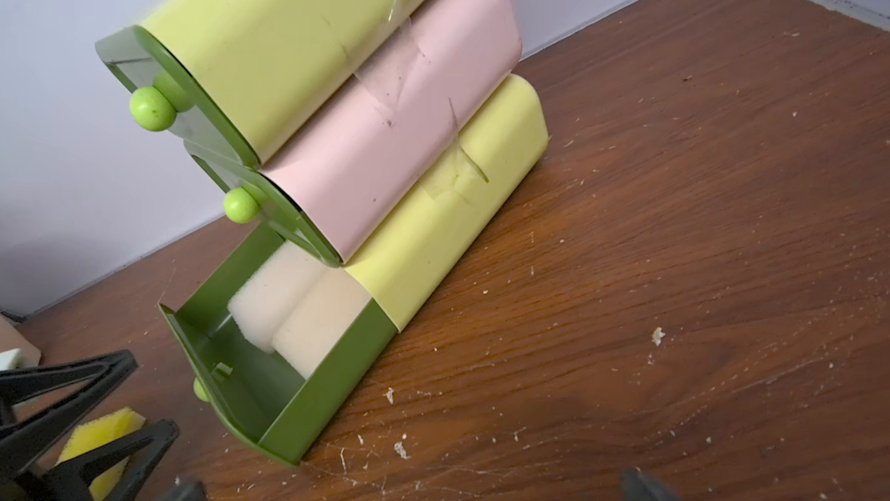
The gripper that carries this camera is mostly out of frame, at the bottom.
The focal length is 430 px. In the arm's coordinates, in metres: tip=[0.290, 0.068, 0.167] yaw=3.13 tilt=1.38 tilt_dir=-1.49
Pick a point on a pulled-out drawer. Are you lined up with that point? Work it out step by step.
Pulled-out drawer: pixel (299, 404)
Where the gripper would land if it went straight down: below the image
Gap right in the image: about -0.118 m
Gap up in the image: about 0.116 m
Image right, in the arm's axes = (cos(yaw), sin(yaw)) = (cos(3.13), sin(3.13)) = (-1.000, 0.012)
Image up, in the arm's axes = (-sin(yaw), cos(yaw)) = (-0.012, -1.000)
Move = gap right * image right + gap up * image up = -0.118 * (-1.000, 0.012) + 0.116 * (-0.012, -1.000) = (0.117, -0.117) m
Goal = tip + move = (0.290, 0.068) + (0.117, -0.117) = (0.407, -0.049) m
Length of the move = sqrt(0.117^2 + (-0.117)^2) = 0.165 m
Lined up (within 0.02 m)? 0.165 >= 0.02, so no
